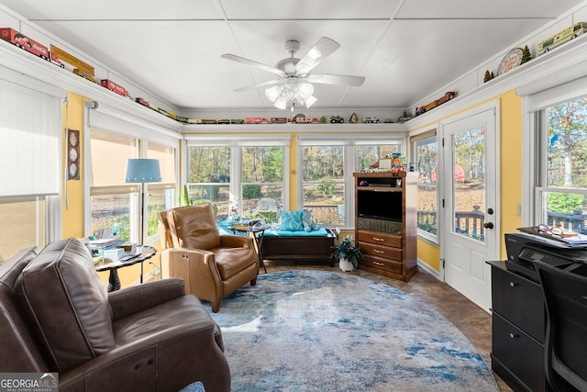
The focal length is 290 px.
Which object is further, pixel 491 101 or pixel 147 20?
pixel 491 101

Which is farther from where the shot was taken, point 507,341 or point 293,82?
point 293,82

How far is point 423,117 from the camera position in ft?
13.1

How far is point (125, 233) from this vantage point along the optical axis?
3.46m

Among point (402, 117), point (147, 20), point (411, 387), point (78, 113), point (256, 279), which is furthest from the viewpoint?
point (402, 117)

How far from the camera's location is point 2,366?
36.7 inches

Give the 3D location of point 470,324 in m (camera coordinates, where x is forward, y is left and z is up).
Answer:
(2.55, -1.58, -1.15)

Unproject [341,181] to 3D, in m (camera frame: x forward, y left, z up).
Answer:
(4.79, -0.81, 0.25)

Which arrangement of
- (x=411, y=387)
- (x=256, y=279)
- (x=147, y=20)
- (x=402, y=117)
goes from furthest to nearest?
(x=402, y=117), (x=256, y=279), (x=147, y=20), (x=411, y=387)

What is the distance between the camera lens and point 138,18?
2.04m

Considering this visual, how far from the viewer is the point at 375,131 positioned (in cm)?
462

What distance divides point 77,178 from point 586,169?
405 centimetres

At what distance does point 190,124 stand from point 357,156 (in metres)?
2.78

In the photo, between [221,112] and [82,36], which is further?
[221,112]

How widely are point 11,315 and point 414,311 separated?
288cm

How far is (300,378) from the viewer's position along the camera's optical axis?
1.83 meters

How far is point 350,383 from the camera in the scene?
1787 millimetres

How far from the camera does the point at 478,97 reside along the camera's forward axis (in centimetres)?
294

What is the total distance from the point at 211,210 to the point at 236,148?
150 centimetres

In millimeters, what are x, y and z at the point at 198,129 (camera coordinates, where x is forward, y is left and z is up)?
(4668, 1550, 1078)

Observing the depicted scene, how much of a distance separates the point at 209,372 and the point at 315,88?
321cm

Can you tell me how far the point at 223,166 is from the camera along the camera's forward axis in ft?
15.9

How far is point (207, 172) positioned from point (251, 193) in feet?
2.71
